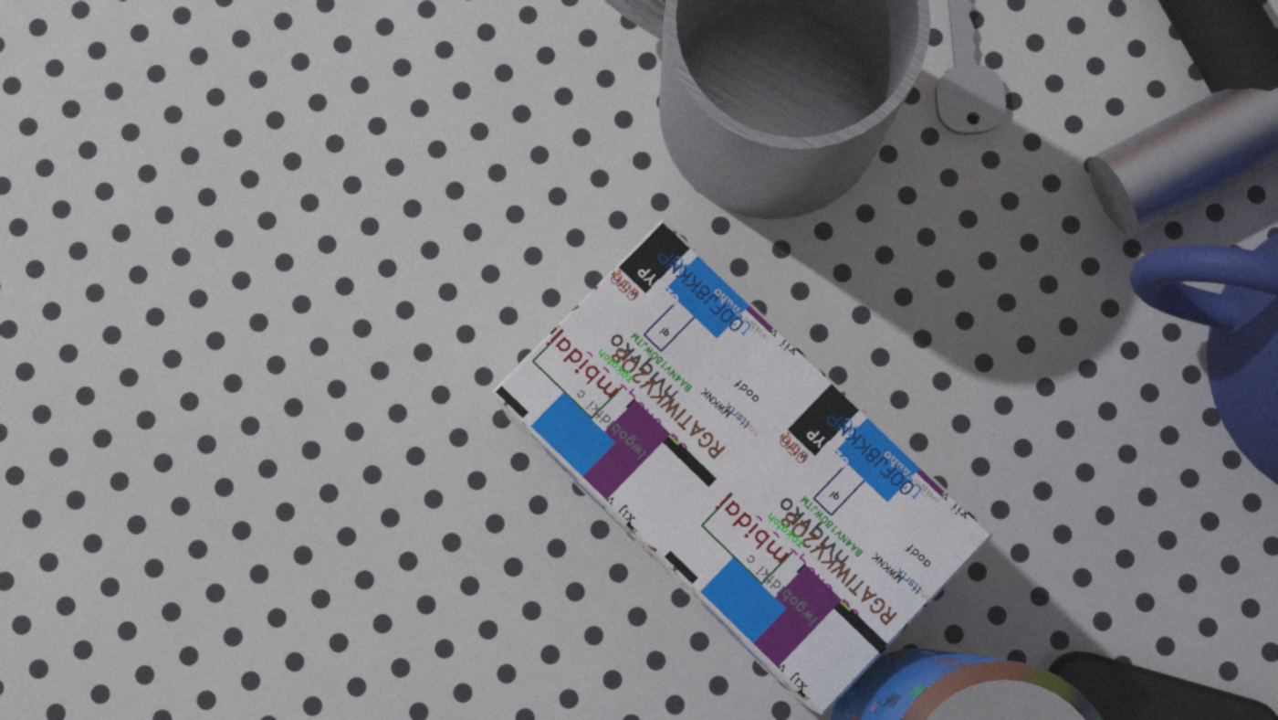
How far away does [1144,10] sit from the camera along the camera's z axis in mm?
585

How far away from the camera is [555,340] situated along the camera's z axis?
1.619ft

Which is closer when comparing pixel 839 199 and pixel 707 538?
pixel 707 538

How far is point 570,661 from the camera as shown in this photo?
55.9 cm

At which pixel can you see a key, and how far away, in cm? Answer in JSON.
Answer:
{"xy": [968, 81], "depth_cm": 57.8}

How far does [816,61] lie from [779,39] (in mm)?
13

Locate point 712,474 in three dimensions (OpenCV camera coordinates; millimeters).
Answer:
(19, 29, 489)

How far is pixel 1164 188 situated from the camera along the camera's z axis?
55.2 centimetres

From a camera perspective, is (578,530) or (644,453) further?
(578,530)

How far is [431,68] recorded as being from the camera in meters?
0.581

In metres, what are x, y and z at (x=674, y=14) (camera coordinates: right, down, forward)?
(0.009, -0.089, 0.491)

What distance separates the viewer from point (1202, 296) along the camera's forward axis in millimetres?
546

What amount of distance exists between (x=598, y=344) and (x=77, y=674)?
0.193 m

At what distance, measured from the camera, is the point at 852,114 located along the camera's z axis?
576 millimetres

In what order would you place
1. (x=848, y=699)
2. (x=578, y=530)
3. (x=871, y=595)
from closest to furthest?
(x=871, y=595), (x=848, y=699), (x=578, y=530)

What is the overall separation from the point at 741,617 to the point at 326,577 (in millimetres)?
141

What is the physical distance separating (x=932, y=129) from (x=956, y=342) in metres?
0.066

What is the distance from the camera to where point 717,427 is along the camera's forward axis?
0.491 metres
